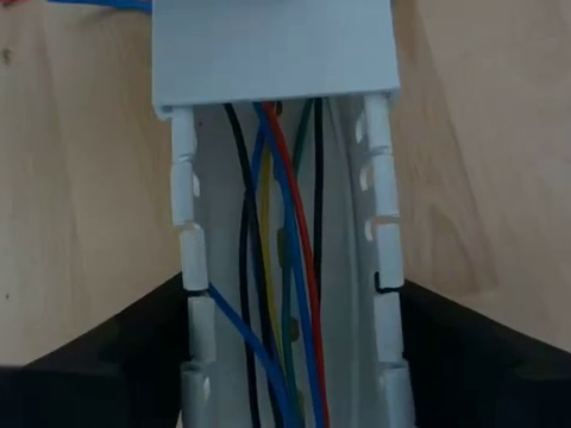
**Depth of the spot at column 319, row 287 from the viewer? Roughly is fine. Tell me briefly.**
Roughly 0.11 m from the viewpoint.

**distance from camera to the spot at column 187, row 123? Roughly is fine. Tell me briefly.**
0.08 m, roughly.

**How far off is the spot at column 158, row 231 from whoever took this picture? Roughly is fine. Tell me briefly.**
The spot at column 158, row 231 sits about 0.12 m away.

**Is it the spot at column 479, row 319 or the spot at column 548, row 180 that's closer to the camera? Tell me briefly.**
The spot at column 479, row 319, it seems.

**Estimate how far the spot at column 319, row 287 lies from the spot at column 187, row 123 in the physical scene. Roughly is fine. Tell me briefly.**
Approximately 0.06 m.

